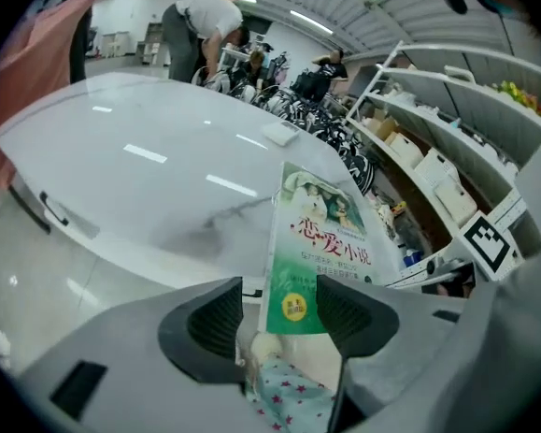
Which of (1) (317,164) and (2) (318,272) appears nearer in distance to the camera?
(2) (318,272)

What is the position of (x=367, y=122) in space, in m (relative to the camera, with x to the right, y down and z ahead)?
(1.040, -1.024, 1.145)

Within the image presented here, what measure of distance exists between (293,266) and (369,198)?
122.3cm

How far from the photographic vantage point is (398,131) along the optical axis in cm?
89.2

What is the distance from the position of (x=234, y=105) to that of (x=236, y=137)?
20.3 centimetres

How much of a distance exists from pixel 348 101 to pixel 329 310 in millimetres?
3334

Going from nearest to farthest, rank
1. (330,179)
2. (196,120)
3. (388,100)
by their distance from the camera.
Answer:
(196,120) < (330,179) < (388,100)

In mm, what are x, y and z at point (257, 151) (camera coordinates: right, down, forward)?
(-22, -105, 214)

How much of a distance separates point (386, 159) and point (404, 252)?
1099mm

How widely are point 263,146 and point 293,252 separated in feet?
0.649

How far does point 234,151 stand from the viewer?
0.189m

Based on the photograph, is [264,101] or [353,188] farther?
[264,101]

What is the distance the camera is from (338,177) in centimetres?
30.4

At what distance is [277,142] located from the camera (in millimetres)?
259

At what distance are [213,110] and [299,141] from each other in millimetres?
218

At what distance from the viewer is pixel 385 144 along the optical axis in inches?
34.81

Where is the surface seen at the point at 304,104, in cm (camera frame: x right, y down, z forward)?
(31.0, -108.6, 111.5)

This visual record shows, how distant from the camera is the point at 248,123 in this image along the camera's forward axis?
0.884 feet

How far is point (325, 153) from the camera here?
366mm

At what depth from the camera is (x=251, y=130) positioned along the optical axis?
0.256 m

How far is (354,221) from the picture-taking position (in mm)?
153

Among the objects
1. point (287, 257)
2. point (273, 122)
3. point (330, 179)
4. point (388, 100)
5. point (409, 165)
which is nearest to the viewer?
point (287, 257)

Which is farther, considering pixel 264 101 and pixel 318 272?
pixel 264 101
